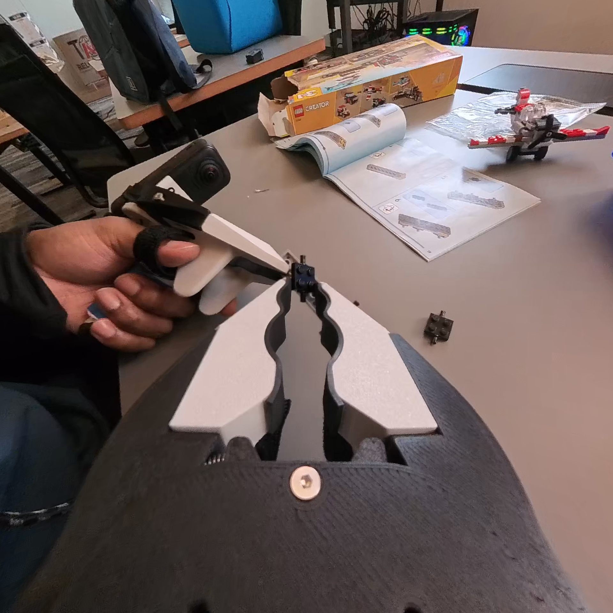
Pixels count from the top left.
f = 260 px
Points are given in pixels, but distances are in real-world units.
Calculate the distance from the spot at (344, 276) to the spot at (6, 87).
62.0 inches

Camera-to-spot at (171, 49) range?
28.7 inches, roughly.

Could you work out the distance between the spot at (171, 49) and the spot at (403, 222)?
About 36.6 inches apart.

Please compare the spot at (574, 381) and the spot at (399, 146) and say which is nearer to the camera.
The spot at (574, 381), I think.

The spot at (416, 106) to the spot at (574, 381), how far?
They're about 17.7 inches apart.

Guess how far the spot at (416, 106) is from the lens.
That's 16.2 inches.

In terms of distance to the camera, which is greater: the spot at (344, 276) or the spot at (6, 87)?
I think the spot at (6, 87).

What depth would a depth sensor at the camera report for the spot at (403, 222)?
10.2 inches.

